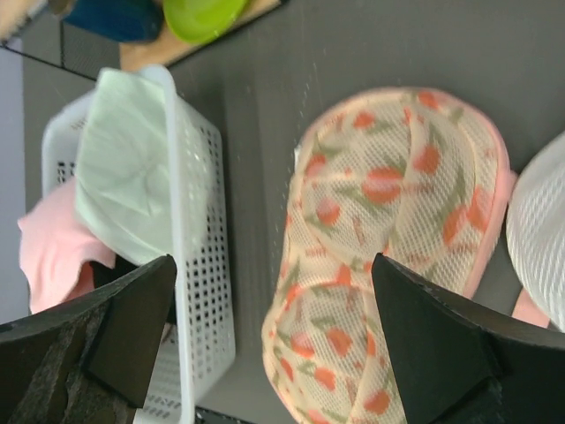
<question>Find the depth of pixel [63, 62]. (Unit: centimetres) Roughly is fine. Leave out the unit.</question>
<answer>45</answer>
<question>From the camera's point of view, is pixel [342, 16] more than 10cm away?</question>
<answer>Yep.</answer>
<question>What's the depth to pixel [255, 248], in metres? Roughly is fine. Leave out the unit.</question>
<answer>0.38</answer>
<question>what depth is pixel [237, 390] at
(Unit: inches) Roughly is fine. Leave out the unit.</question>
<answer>15</answer>
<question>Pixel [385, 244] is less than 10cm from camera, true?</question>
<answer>Nope.</answer>
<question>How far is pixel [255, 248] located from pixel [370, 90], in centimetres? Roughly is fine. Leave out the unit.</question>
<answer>20</answer>
